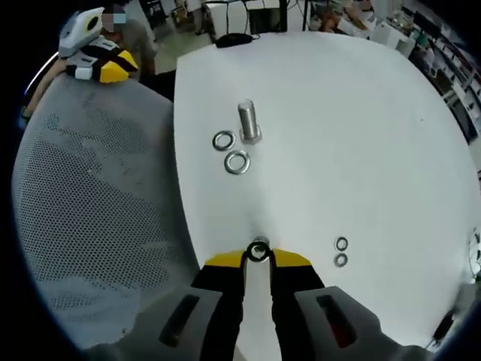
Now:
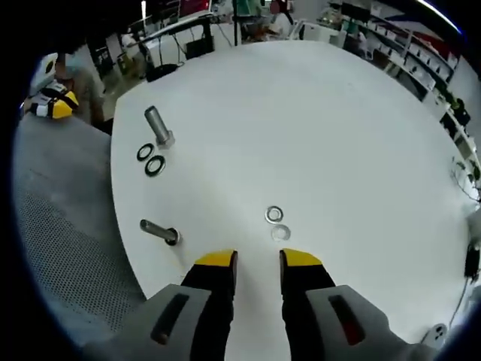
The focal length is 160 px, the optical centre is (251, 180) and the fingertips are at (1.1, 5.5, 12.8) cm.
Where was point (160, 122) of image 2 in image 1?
[253, 117]
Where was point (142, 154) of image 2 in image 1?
[219, 142]
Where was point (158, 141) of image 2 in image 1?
[245, 135]
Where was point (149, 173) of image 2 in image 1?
[230, 169]
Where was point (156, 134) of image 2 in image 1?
[244, 128]
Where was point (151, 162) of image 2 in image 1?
[232, 156]
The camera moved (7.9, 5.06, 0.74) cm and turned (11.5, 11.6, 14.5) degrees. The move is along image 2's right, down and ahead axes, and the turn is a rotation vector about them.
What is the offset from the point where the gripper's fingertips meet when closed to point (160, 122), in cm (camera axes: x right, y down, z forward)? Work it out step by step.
Same point in image 1: (253, 117)
Lens distortion: too large to triangulate
Estimated depth ≈ 18.7 cm
Right of the camera ≈ -12.8 cm
Down from the camera ≈ -8.1 cm
Offset = (right, down, depth) - fingertips = (-12.8, -8.1, 18.7) - (1.1, 5.5, 12.8) = (-13.9, -13.6, 5.9) cm
Between the fingers? no
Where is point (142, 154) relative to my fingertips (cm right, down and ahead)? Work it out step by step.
Same point in image 1: (219, 142)
Lens distortion: too large to triangulate
Estimated depth ≈ 21.5 cm
Right of the camera ≈ -17.9 cm
Down from the camera ≈ -4.2 cm
Offset = (right, down, depth) - fingertips = (-17.9, -4.2, 21.5) - (1.1, 5.5, 12.8) = (-19.0, -9.7, 8.7) cm
Between the fingers? no
